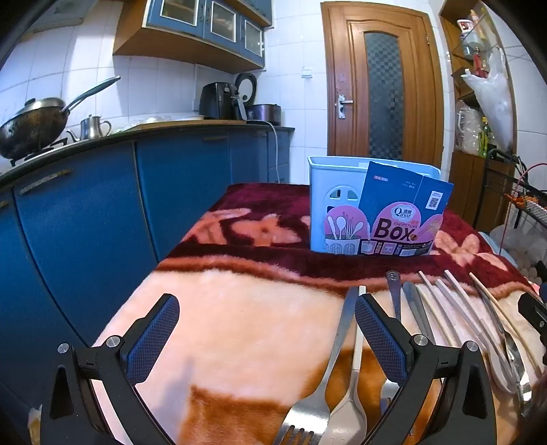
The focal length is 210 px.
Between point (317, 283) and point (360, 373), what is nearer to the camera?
point (360, 373)

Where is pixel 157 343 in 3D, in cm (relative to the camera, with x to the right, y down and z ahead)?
(-5.1, 5.0, 7.7)

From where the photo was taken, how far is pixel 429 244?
0.23m

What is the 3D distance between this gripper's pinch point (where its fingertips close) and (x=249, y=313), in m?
0.05

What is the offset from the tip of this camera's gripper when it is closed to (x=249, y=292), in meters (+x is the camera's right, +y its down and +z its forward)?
(-0.018, 0.020, 0.061)

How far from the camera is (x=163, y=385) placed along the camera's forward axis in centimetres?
10.3

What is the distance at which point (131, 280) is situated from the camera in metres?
0.55

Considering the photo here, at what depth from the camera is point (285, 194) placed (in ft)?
1.53

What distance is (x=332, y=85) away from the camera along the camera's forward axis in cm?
116.0

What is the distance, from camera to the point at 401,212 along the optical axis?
200 millimetres

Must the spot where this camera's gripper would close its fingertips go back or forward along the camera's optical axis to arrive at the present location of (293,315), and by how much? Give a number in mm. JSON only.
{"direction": "forward", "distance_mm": 35}

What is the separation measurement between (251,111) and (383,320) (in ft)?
4.86

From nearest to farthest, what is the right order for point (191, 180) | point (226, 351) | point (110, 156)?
point (226, 351)
point (110, 156)
point (191, 180)

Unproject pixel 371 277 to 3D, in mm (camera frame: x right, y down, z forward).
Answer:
(108, 46, 202)

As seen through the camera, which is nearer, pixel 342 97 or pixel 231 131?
pixel 231 131

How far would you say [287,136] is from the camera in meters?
1.43

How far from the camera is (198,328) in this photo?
0.502 ft

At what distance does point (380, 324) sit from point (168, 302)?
0.10m

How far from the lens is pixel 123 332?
0.14m

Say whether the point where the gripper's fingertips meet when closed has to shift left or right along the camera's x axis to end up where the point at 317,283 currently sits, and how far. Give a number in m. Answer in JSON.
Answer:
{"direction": "right", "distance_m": 0.047}

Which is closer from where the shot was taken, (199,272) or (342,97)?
(199,272)

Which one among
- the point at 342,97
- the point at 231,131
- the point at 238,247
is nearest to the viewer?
the point at 238,247

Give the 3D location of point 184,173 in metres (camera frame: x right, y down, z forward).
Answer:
(-0.297, -0.212, 0.675)

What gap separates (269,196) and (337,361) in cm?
37.8

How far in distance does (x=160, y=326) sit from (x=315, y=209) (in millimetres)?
199

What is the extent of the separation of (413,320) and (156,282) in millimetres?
258

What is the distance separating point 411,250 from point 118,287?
708 millimetres
